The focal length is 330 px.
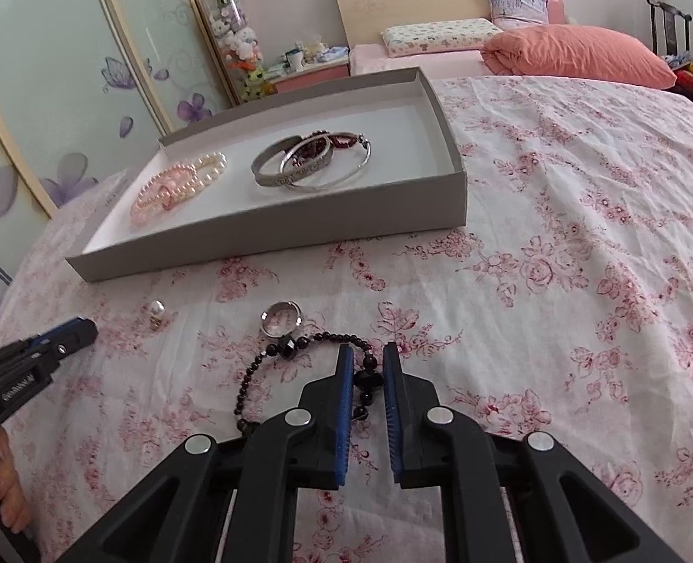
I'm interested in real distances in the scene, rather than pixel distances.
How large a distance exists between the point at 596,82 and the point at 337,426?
1.525ft

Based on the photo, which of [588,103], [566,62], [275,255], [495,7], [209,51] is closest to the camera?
[275,255]

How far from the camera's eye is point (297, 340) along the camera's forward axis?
5.72 inches

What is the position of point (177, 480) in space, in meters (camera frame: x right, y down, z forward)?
(-0.038, 0.043, 0.054)

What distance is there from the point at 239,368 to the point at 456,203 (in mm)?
131

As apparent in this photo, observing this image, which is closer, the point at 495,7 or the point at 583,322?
the point at 583,322

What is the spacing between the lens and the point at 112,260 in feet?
0.669

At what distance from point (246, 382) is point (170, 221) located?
18.3 cm

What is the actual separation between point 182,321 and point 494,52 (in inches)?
58.45

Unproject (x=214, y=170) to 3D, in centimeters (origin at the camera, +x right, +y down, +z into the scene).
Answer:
(-12.2, -10.0, 27.0)

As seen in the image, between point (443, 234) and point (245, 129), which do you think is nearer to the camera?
point (443, 234)

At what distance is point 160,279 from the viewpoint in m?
0.207

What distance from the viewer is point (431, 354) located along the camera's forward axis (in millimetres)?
127

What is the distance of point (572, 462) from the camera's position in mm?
51

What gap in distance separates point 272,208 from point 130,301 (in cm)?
13.9

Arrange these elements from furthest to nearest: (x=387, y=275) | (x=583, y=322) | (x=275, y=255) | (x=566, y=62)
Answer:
1. (x=566, y=62)
2. (x=275, y=255)
3. (x=387, y=275)
4. (x=583, y=322)

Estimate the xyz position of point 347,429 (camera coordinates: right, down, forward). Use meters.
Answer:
(0.000, 0.038, 0.077)

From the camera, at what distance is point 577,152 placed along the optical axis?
0.181 m

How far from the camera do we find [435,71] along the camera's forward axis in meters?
1.120

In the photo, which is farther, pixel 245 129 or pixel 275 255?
pixel 245 129

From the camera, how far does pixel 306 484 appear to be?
0.065m

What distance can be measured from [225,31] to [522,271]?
7.009ft

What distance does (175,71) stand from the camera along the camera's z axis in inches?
51.98
